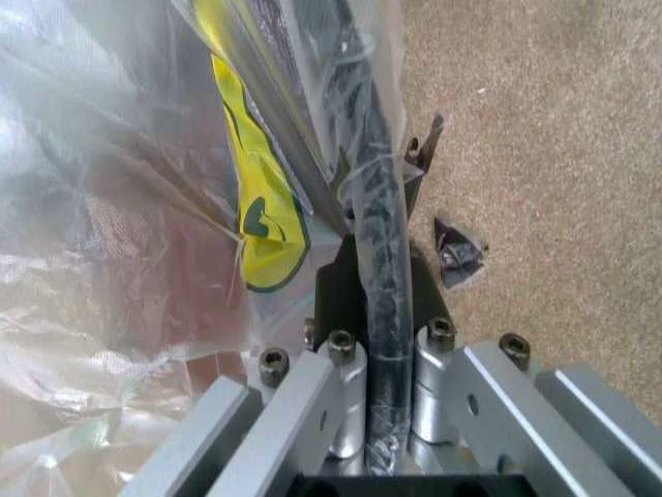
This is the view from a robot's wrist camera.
* **the spot at pixel (288,384) distance from lens:** 2.9 inches
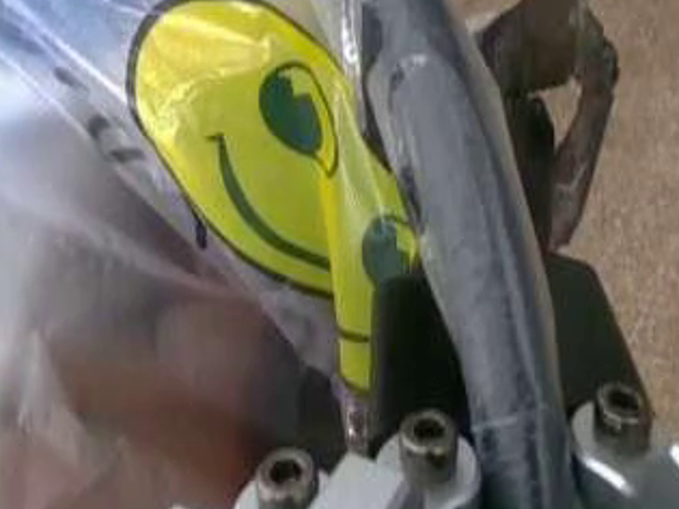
* **the spot at pixel (677,307) distance from lens:** 14.9 inches
